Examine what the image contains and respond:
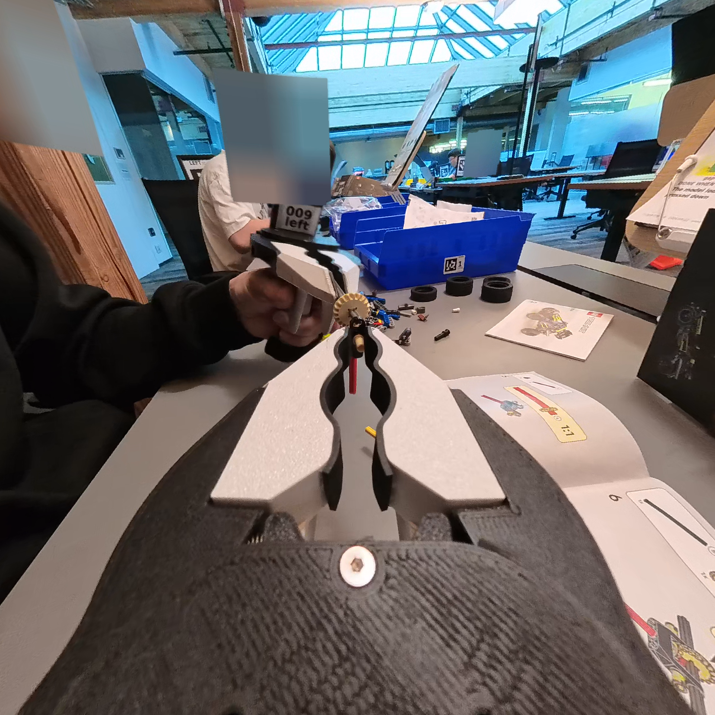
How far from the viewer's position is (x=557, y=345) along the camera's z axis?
1.096ft

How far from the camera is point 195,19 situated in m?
4.39

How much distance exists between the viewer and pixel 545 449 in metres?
0.20

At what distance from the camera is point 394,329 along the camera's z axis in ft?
1.34

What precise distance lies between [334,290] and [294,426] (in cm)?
11.7

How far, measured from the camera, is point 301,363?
106 millimetres

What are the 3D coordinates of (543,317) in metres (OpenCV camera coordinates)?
(0.244, -0.052, 0.392)

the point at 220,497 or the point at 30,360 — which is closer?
the point at 220,497

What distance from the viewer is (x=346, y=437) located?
0.796 feet

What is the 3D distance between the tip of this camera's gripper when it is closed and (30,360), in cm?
33.5

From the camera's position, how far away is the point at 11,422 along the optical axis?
0.23 meters

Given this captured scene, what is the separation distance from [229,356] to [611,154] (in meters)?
6.60

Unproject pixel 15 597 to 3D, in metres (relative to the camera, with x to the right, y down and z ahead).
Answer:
(-0.184, 0.129, 0.161)

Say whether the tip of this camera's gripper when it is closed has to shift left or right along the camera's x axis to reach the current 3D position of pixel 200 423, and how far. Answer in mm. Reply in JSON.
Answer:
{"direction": "left", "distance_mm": 142}

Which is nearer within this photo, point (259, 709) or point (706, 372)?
point (259, 709)

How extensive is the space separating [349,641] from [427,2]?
6.00 meters

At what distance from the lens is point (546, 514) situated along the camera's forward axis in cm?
6.1

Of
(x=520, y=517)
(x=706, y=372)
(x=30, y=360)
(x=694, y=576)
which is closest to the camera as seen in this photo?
(x=520, y=517)

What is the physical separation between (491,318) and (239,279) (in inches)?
12.72

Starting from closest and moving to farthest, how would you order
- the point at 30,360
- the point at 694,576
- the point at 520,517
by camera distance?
the point at 520,517
the point at 694,576
the point at 30,360

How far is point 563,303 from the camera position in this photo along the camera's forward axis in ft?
1.42

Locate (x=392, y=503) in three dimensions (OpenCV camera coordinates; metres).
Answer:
(0.009, 0.038, 0.077)

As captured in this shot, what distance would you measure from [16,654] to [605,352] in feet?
1.57

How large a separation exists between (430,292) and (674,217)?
271 millimetres

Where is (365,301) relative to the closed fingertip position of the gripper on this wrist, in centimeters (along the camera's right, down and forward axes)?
(0.4, -1.5, 0.3)

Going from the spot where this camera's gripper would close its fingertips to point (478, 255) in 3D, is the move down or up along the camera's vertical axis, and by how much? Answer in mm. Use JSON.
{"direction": "up", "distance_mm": 172}

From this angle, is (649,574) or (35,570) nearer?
(649,574)
